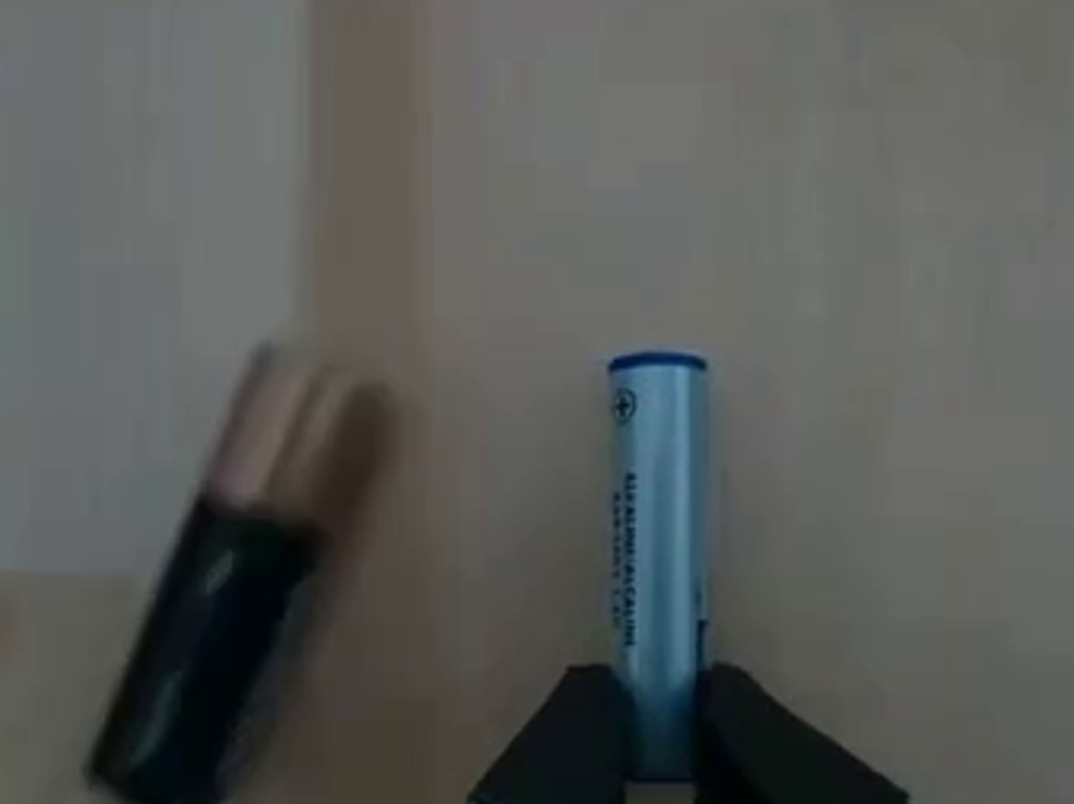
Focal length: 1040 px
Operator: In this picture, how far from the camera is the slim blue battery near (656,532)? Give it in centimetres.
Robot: 9.9
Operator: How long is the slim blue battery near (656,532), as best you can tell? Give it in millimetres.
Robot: 41
